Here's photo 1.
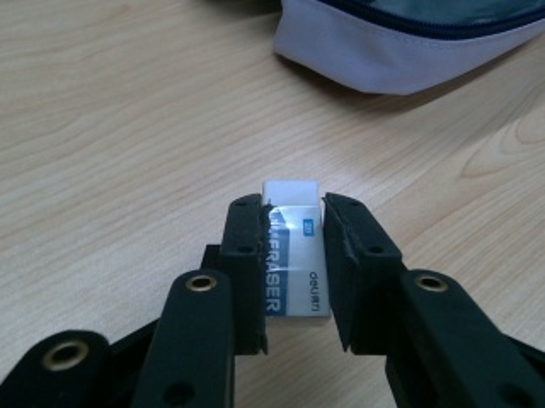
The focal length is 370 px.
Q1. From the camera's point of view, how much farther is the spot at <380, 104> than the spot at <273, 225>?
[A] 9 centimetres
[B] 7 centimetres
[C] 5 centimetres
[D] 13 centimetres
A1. [A] 9 centimetres

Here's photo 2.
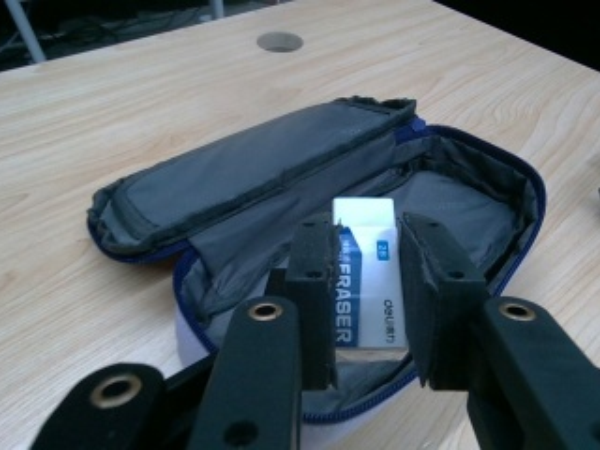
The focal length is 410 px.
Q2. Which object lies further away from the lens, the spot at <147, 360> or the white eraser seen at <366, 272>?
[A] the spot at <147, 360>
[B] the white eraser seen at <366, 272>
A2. [A] the spot at <147, 360>

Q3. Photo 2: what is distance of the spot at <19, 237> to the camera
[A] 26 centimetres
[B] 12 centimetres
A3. [A] 26 centimetres

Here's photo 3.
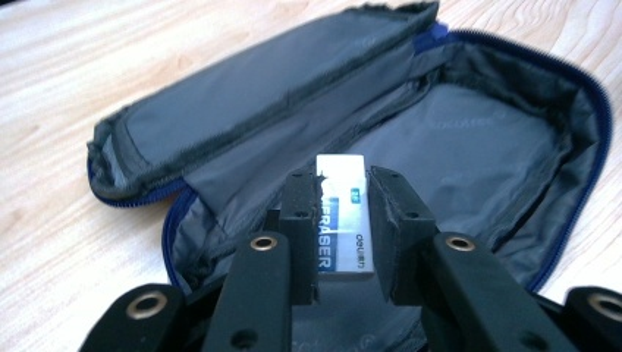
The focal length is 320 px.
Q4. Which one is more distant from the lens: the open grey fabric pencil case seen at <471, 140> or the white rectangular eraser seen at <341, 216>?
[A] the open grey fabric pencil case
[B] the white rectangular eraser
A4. [A] the open grey fabric pencil case

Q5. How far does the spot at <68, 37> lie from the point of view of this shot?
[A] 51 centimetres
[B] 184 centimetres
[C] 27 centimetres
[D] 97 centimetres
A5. [C] 27 centimetres

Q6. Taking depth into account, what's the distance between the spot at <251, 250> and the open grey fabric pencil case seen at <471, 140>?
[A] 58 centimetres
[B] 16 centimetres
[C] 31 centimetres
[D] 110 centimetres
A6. [B] 16 centimetres

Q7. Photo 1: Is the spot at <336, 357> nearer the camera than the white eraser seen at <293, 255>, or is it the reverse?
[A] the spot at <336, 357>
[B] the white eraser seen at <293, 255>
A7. [B] the white eraser seen at <293, 255>

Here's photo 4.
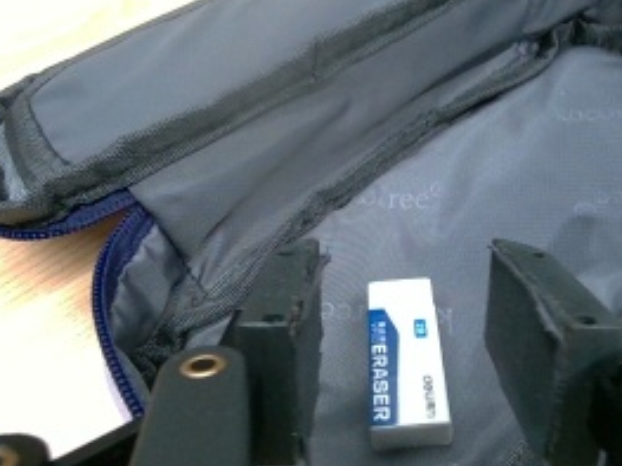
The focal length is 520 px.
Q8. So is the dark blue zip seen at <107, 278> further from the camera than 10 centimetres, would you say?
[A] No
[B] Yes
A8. [B] Yes

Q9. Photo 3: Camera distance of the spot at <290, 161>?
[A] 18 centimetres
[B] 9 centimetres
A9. [A] 18 centimetres

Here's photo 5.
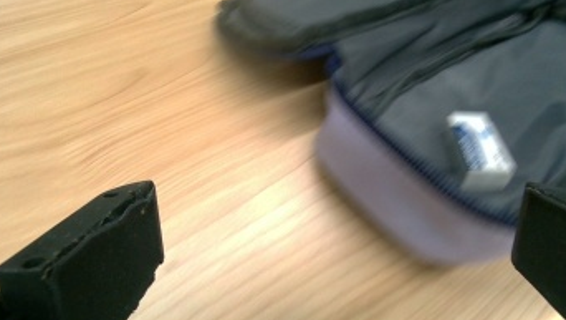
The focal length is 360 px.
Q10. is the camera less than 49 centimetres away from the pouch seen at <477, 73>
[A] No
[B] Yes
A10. [B] Yes

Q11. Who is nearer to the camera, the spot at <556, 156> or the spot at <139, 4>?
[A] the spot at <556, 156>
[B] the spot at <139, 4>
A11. [A] the spot at <556, 156>

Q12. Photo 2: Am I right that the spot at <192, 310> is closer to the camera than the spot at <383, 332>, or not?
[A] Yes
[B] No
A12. [B] No

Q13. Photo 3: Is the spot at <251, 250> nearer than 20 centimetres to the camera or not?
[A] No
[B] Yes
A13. [B] Yes

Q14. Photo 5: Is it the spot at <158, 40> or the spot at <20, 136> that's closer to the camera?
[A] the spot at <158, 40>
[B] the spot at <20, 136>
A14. [B] the spot at <20, 136>

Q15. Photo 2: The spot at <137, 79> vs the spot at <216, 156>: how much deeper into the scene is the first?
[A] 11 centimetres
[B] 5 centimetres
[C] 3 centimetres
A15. [A] 11 centimetres

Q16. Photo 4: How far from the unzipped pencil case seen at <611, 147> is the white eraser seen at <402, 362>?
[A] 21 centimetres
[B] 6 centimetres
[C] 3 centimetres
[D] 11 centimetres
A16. [D] 11 centimetres

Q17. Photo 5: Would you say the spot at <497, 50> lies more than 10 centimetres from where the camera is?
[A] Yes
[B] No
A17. [A] Yes

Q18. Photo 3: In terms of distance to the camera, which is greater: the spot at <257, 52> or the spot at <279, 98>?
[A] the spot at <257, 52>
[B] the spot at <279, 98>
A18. [A] the spot at <257, 52>

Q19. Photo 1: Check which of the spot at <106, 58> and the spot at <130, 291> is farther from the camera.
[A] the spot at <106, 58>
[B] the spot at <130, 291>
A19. [A] the spot at <106, 58>

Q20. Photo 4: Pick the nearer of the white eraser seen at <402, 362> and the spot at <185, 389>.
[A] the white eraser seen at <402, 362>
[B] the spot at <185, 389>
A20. [B] the spot at <185, 389>

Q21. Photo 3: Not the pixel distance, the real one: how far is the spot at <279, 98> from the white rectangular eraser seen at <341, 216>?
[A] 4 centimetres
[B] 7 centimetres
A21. [B] 7 centimetres

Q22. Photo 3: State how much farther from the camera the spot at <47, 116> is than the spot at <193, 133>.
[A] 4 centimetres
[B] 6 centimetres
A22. [B] 6 centimetres

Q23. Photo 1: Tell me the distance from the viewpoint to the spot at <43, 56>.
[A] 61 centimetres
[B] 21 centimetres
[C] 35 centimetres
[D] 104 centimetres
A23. [B] 21 centimetres

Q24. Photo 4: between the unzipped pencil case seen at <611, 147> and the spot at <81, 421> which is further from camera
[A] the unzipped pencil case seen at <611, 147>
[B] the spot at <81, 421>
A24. [A] the unzipped pencil case seen at <611, 147>

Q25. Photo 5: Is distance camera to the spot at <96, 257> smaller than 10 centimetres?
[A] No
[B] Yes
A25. [B] Yes

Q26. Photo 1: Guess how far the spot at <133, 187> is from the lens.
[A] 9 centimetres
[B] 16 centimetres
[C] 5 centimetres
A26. [B] 16 centimetres

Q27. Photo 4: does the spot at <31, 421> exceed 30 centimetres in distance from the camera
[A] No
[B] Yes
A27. [A] No

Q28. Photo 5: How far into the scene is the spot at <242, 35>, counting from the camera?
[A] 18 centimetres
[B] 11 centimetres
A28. [A] 18 centimetres

